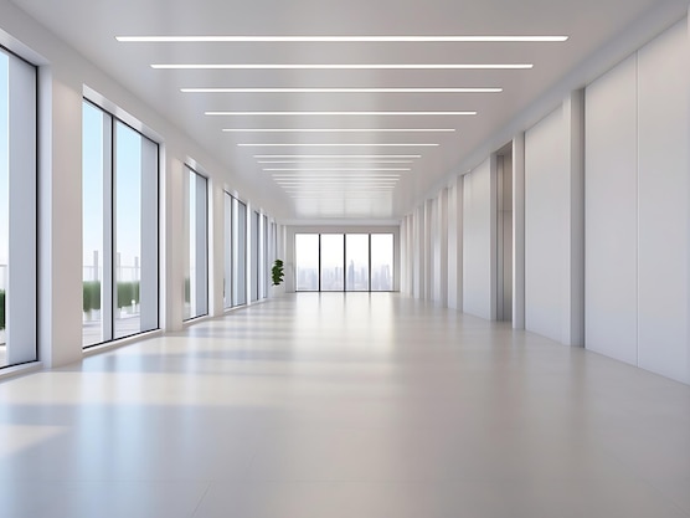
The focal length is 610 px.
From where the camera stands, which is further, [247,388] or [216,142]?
[216,142]

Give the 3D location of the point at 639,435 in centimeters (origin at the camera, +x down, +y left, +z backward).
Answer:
(157, -263, -549)

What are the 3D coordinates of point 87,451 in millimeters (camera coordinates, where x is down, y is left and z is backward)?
(1564, 2094, -4931)

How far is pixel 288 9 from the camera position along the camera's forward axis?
8.52m

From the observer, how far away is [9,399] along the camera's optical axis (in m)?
7.05

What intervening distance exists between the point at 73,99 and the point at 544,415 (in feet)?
29.0

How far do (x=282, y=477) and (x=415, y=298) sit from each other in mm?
30057

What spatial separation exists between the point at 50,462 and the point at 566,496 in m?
3.75

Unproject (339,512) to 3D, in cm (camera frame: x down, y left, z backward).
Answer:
(153, 3, -370)

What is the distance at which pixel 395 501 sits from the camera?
12.8 feet

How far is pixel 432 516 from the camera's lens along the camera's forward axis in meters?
3.64

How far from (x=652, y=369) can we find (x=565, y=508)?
21.2ft

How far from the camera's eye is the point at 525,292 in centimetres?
1560

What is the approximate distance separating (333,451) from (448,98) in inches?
382

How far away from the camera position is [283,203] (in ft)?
107

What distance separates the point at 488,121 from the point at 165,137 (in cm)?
801

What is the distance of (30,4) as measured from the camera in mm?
8415

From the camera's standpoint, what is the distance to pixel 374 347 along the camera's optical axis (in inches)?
476

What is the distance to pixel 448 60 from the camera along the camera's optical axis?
1063 cm

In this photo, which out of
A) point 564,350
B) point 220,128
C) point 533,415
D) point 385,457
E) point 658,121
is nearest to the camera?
point 385,457

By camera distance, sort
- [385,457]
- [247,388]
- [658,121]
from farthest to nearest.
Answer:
1. [658,121]
2. [247,388]
3. [385,457]

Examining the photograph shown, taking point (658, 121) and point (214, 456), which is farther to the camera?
point (658, 121)

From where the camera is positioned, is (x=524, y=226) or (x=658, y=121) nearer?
(x=658, y=121)
